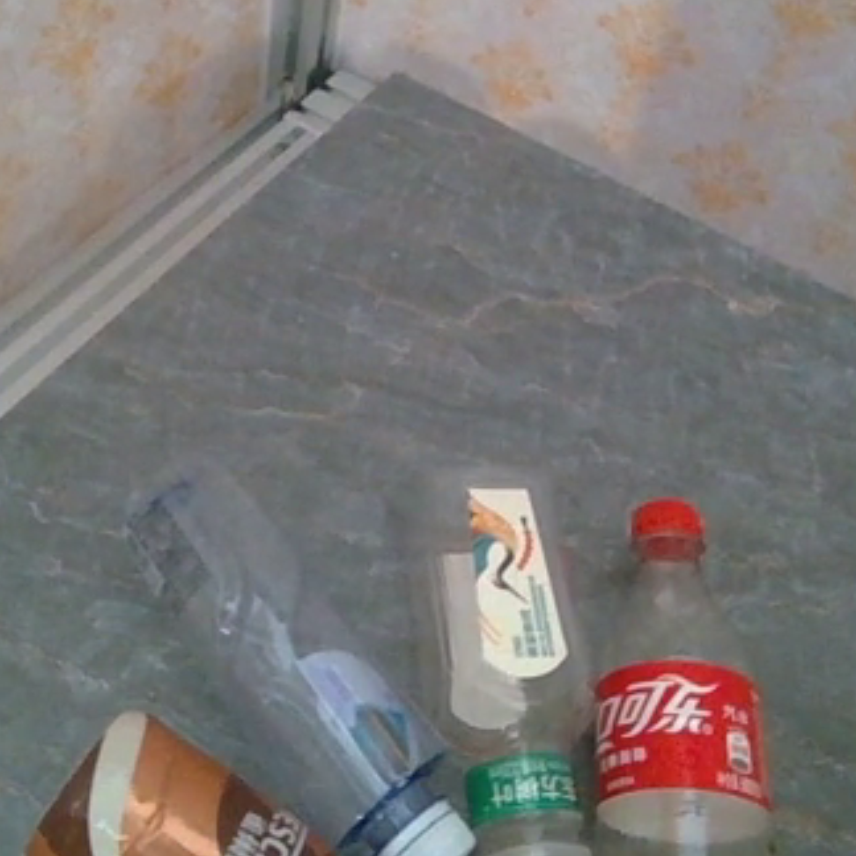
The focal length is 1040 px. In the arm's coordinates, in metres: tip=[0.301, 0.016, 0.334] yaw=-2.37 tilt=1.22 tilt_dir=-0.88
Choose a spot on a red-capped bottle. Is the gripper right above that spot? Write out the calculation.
Red-capped bottle: pixel (685, 841)
Going straight down, the gripper lands: below the image
Gap right in the image: about 0.143 m
Gap up in the image: about 0.063 m
Image right, in the arm's axes = (cos(yaw), sin(yaw)) = (cos(-2.37), sin(-2.37)) = (-0.717, -0.697)
Image up, in the arm's axes = (-sin(yaw), cos(yaw)) = (0.697, -0.717)
Move = gap right * image right + gap up * image up = 0.143 * (-0.717, -0.697) + 0.063 * (0.697, -0.717) = (-0.059, -0.145) m
New position = tip + move = (0.301, 0.016) + (-0.059, -0.145) = (0.242, -0.129) m
Length of the move = sqrt((-0.059)^2 + (-0.145)^2) = 0.157 m
Lined up (within 0.02 m)? 0.157 >= 0.02, so no
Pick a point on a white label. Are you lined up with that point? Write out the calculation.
White label: pixel (521, 624)
Going straight down, the gripper lands: below the image
Gap right in the image: about 0.087 m
Gap up in the image: about 0.133 m
Image right, in the arm's axes = (cos(yaw), sin(yaw)) = (cos(-2.37), sin(-2.37)) = (-0.717, -0.697)
Image up, in the arm's axes = (-sin(yaw), cos(yaw)) = (0.697, -0.717)
Move = gap right * image right + gap up * image up = 0.087 * (-0.717, -0.697) + 0.133 * (0.697, -0.717) = (0.030, -0.156) m
New position = tip + move = (0.301, 0.016) + (0.030, -0.156) = (0.331, -0.140) m
Length of the move = sqrt(0.030^2 + (-0.156)^2) = 0.159 m
Lined up (within 0.02 m)? 0.159 >= 0.02, so no
